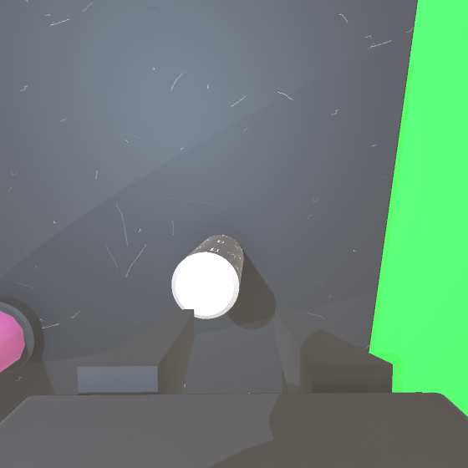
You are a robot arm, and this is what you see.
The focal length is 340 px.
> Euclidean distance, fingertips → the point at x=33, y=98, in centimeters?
It measures 37.0 cm.
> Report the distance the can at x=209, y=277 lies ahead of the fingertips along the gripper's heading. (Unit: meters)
Estimated 0.086 m.
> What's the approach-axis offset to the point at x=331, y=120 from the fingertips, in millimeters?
211 mm from the fingertips.
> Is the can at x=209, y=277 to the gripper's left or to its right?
Left, no doubt.
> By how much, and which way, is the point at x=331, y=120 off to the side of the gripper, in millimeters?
From here, 106 mm right.
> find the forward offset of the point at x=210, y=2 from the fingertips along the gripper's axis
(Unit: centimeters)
21.6 cm or so.
